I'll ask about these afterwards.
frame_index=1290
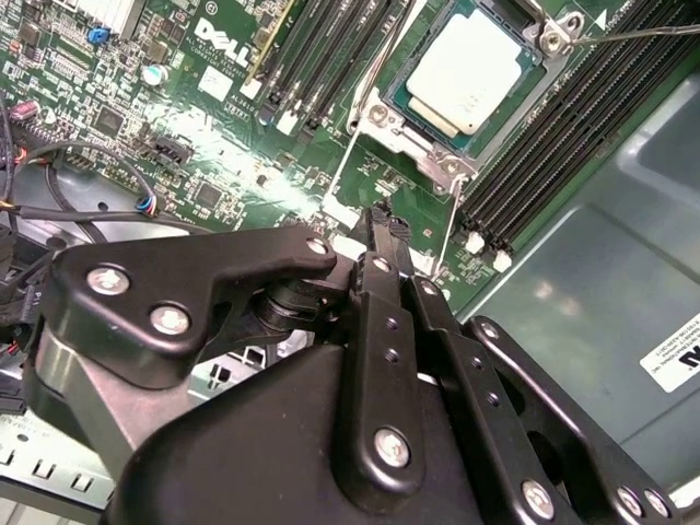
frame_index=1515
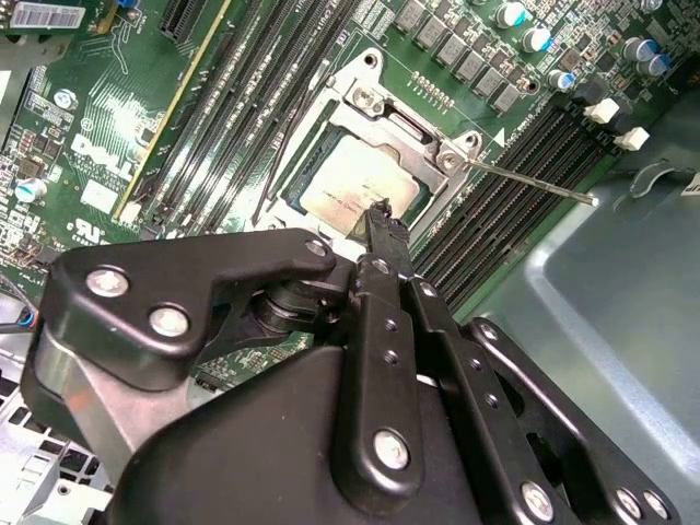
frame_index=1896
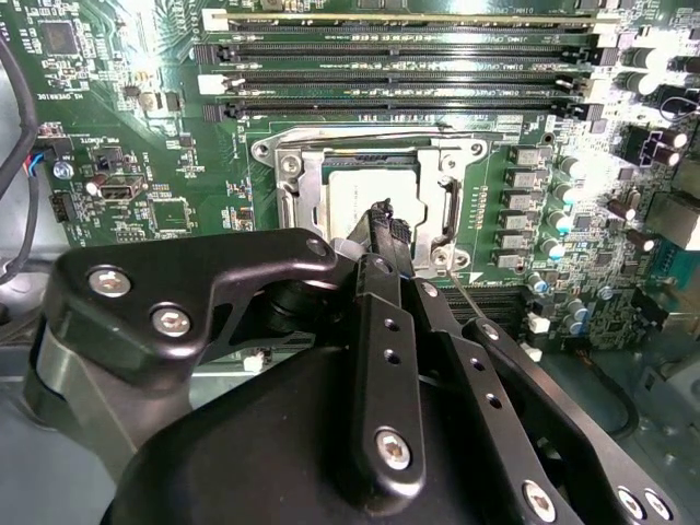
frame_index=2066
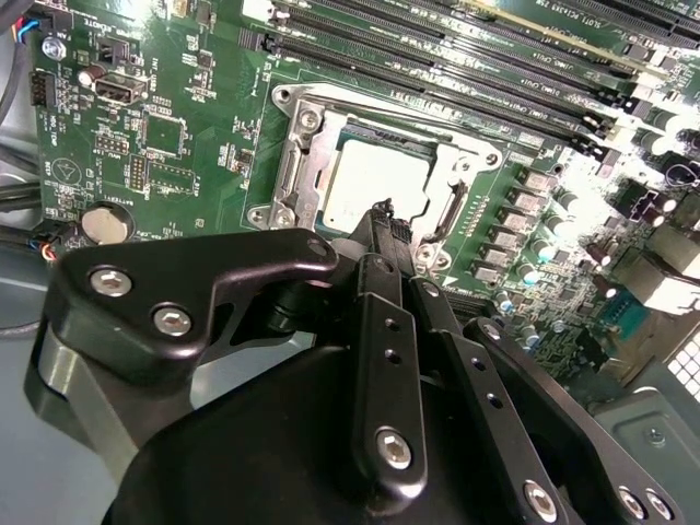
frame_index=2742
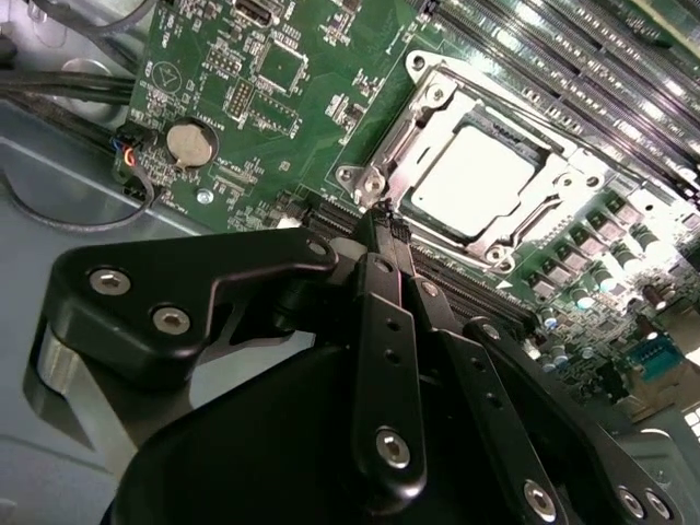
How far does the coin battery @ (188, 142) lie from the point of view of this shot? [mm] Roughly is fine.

188 millimetres

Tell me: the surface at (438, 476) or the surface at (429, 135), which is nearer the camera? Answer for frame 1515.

The surface at (438, 476)

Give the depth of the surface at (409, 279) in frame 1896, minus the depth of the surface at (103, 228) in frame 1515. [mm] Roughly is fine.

-68 millimetres

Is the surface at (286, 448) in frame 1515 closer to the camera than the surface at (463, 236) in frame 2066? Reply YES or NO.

YES

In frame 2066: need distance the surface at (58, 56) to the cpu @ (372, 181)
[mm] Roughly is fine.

131 millimetres

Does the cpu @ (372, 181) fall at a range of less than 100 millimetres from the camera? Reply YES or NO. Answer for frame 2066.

NO

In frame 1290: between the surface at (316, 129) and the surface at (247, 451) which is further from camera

The surface at (316, 129)

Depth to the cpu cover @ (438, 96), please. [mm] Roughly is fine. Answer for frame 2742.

169 millimetres

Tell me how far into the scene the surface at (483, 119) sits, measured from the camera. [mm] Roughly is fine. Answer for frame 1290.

208 millimetres

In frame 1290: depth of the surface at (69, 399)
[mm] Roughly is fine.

69 millimetres

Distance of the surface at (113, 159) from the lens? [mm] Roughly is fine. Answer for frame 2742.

216 millimetres

